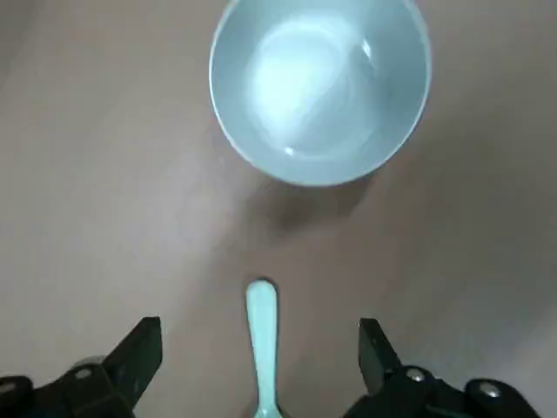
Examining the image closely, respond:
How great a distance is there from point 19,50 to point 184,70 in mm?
120

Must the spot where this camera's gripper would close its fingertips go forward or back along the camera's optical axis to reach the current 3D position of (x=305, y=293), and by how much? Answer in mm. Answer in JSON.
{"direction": "forward", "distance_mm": 99}

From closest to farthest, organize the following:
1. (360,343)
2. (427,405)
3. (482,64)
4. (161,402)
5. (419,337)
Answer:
1. (427,405)
2. (360,343)
3. (482,64)
4. (419,337)
5. (161,402)

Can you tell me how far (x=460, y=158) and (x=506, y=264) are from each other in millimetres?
85

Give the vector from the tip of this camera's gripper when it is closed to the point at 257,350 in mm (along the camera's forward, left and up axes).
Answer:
(105, 9, -55)

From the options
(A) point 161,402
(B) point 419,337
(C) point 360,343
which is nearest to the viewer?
(C) point 360,343

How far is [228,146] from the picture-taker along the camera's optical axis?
241 millimetres

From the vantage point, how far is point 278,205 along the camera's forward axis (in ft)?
0.806

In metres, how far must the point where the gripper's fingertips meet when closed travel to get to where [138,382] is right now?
0.057

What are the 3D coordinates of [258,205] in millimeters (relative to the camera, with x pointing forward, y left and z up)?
(247, 16, 6)

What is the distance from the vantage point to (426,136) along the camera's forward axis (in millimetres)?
232

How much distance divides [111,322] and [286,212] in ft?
0.547

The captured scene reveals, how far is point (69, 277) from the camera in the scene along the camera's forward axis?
26.5 centimetres

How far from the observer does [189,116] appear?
0.786ft

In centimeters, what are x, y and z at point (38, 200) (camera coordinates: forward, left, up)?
(25.6, 18.5, 1.0)

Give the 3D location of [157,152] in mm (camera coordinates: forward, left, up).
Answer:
(245, 89, 44)

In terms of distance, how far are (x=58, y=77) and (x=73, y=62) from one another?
1.6cm

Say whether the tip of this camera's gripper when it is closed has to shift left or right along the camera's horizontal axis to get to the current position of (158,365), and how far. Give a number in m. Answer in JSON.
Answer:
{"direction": "left", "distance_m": 0.042}

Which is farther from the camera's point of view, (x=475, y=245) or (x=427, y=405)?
(x=475, y=245)

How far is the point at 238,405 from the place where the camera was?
27.4 centimetres

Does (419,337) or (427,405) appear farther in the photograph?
(419,337)

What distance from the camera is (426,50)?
0.180 meters

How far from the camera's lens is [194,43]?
23.2 centimetres

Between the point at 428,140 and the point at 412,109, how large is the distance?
5.1 cm

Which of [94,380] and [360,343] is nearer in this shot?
[94,380]

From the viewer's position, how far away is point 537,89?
223 millimetres

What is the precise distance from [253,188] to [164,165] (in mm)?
68
